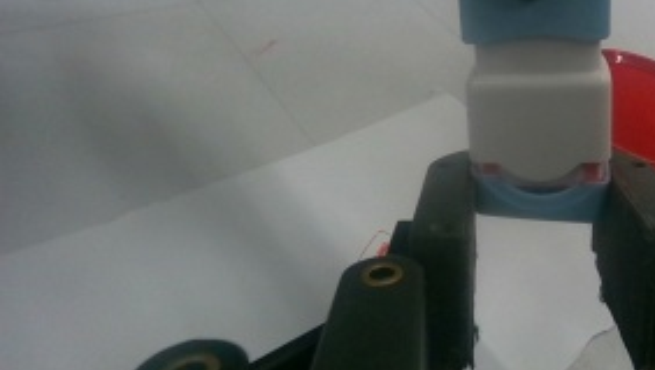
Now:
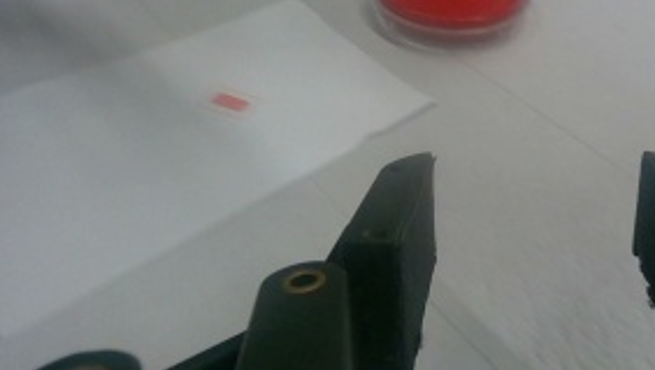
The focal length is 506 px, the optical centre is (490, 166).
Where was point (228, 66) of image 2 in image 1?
[389, 197]
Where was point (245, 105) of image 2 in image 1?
hidden
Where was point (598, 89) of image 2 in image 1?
out of view
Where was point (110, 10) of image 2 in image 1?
[224, 87]
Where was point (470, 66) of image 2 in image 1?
out of view
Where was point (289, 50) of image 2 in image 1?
hidden
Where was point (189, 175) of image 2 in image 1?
out of view
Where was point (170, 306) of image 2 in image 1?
out of view
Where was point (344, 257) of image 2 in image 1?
on the gripper
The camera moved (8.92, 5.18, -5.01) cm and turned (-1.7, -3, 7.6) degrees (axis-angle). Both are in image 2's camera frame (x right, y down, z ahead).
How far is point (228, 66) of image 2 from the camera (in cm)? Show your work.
In image 1: (389, 197)
Lens distortion: small
Without the rotation = (389, 197) rotated by (1.7, 3, -7.6) degrees = (420, 193)
Parallax in x = 420 - 228 = 192 px
Pixels from centre = 420 - 490 = -70 px
Depth = (focal length × move right - pixels from centre × move ahead) / parallax = (506 × 8.92 - (-70) × (-5.01)) / 192 = (4513.52 - 350.7) / 192 = 4162.82 / 192 = 21.7 cm
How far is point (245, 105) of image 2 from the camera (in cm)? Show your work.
In image 1: hidden, so can't triangulate
Estimated depth ≈ 20.0 cm
